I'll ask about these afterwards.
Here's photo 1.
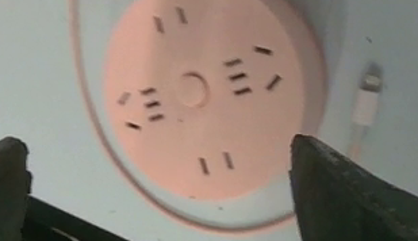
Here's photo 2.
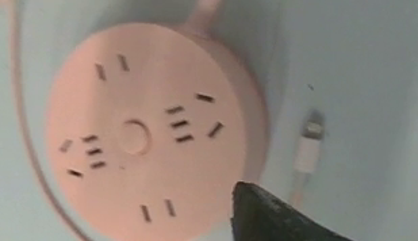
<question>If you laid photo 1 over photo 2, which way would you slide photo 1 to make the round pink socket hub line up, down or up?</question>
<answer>down</answer>
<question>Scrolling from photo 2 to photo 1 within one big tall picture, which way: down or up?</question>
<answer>down</answer>
